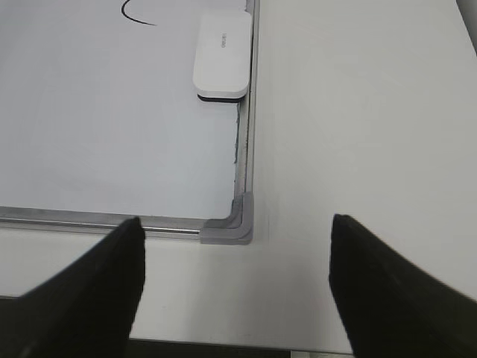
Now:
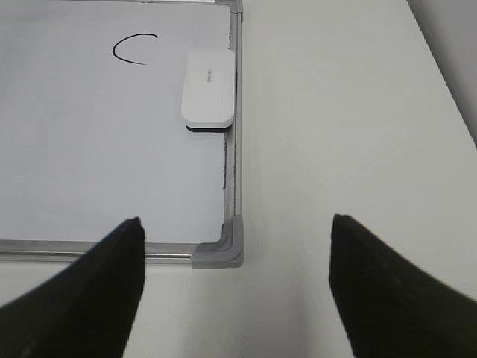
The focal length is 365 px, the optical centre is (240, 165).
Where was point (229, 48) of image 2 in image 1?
[246, 9]
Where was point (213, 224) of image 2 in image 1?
[223, 200]
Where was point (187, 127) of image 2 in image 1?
[199, 96]
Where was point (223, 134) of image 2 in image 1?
[236, 105]
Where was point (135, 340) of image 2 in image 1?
[142, 313]
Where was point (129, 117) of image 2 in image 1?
[138, 83]
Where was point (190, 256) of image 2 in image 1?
[198, 232]
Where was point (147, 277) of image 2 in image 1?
[155, 251]
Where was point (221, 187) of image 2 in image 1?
[232, 162]
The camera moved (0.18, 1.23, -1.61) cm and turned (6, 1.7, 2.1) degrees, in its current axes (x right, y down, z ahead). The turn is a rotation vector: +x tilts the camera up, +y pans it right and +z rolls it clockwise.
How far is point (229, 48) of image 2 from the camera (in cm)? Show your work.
Same point in image 1: (246, 9)
Lens distortion: small
Without the rotation = (246, 9) rotated by (-6, -1.7, -2.1) degrees = (230, 52)
Shift in y = 52 - 48 = 4 px, too small to triangulate
Depth ~ 53.3 cm
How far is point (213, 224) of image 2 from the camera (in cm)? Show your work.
Same point in image 1: (223, 200)
Lens distortion: small
Without the rotation = (223, 200) rotated by (-6, -1.7, -2.1) degrees = (214, 240)
Shift in y = 240 - 224 = 16 px
Pixels from centre = 240 - 165 = 75 px
Depth = (focal length * move down - pixels from centre * move ahead) / shift = (365 * 1.23 - 75 * (-1.61)) / 16 = (448.95 - (-120.75)) / 16 = 569.7 / 16 = 35.6 cm
